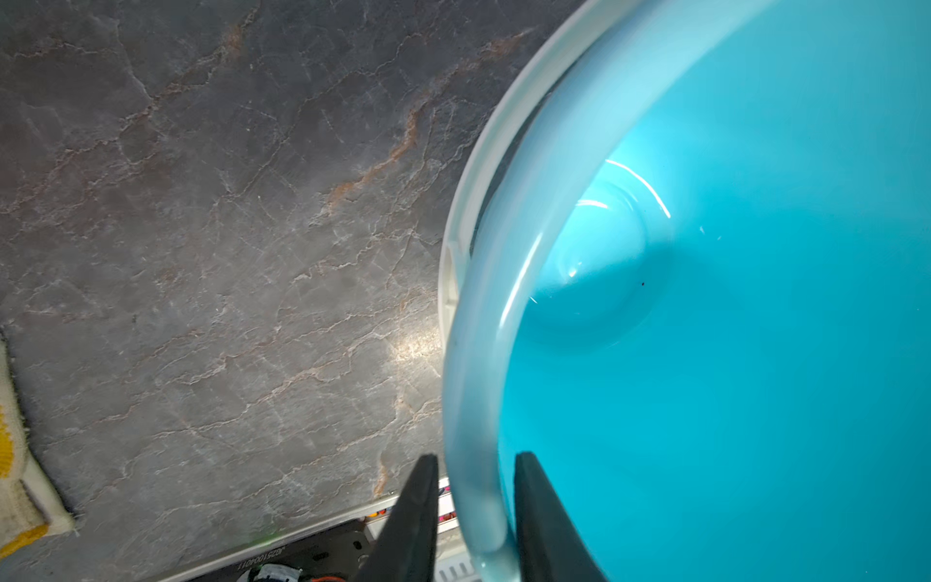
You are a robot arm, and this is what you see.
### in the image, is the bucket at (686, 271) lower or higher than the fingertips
higher

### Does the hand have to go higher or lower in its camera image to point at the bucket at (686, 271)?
up

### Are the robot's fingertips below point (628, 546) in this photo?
no

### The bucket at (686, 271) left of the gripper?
no

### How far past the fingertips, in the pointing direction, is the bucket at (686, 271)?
3.9 inches

